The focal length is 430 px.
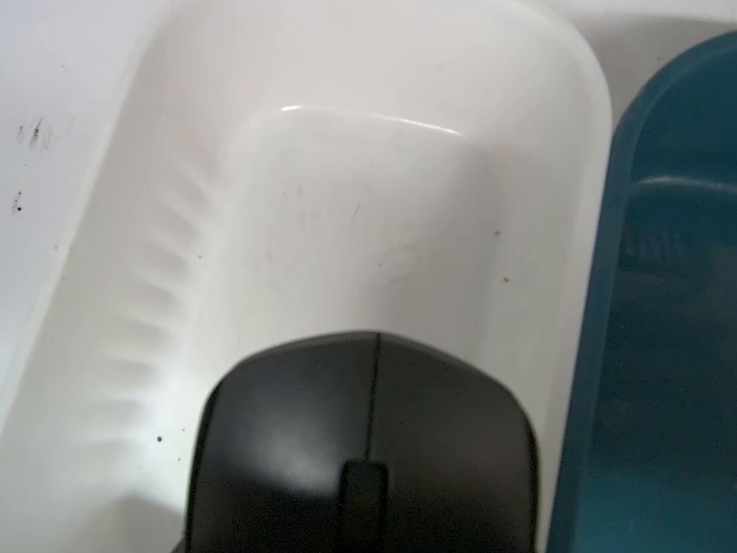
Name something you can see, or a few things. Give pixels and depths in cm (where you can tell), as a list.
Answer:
- black mouse (364, 442)
- white box (153, 196): 16.3 cm

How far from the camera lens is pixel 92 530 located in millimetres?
151

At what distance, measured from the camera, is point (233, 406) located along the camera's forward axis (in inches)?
2.48

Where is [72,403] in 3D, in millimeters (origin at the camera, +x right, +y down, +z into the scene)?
(-101, 40, 140)

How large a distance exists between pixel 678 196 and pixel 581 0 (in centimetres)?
10.4

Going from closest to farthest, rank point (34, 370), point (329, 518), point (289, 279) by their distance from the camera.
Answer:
point (329, 518) < point (34, 370) < point (289, 279)

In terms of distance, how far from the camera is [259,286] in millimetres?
195

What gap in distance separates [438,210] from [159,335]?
5.22 inches

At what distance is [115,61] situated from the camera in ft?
0.780

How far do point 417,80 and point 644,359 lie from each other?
0.137 metres

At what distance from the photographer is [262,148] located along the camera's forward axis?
0.209 m

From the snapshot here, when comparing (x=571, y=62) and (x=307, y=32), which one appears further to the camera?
(x=307, y=32)

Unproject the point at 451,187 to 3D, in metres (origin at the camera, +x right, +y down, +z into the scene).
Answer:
(0.037, -0.037, 0.197)

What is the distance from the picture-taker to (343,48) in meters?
0.178

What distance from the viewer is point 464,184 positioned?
0.644ft

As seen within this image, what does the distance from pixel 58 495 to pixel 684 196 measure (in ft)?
0.844

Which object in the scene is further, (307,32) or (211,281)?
(211,281)

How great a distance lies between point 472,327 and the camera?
7.17 inches
